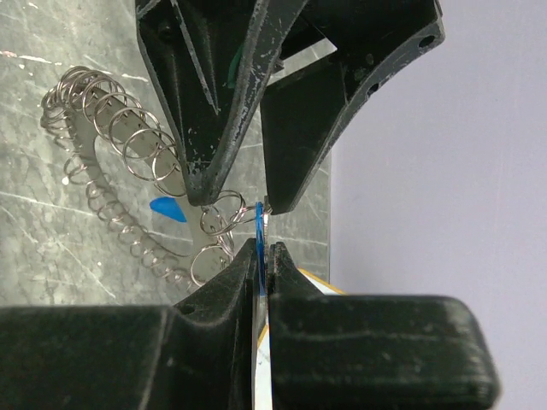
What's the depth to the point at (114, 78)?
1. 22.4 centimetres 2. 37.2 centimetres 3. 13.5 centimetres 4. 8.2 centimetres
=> 2.
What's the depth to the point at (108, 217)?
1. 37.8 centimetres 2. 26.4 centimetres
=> 1.
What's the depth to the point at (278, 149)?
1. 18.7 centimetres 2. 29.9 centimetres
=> 1.
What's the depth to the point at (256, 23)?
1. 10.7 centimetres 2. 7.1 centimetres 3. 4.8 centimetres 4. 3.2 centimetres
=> 1.
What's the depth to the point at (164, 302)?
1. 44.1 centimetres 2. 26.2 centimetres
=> 1.
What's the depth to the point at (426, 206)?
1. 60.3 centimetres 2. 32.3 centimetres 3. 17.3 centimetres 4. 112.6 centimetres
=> 1.
